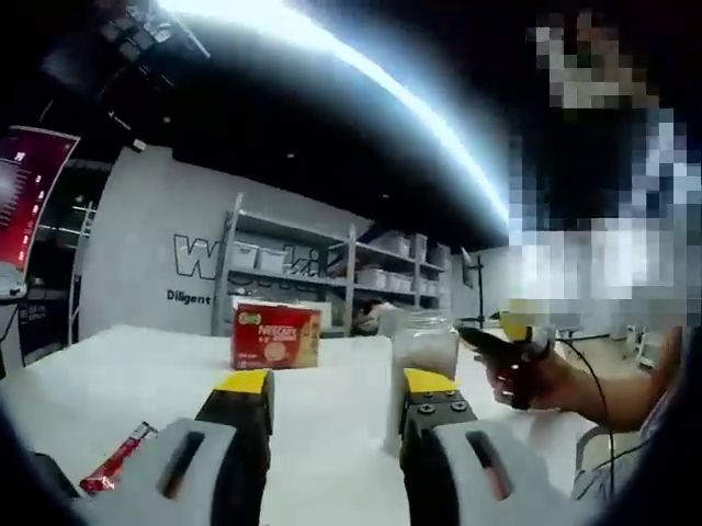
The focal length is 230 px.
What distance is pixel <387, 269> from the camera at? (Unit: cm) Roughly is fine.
425 centimeters

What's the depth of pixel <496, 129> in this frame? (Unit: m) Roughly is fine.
1.81 meters

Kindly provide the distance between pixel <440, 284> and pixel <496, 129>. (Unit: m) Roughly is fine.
3.27 meters

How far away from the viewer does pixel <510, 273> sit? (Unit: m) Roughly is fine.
4.30 meters

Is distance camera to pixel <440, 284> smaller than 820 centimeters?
yes

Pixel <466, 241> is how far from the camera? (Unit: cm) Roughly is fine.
502 centimeters

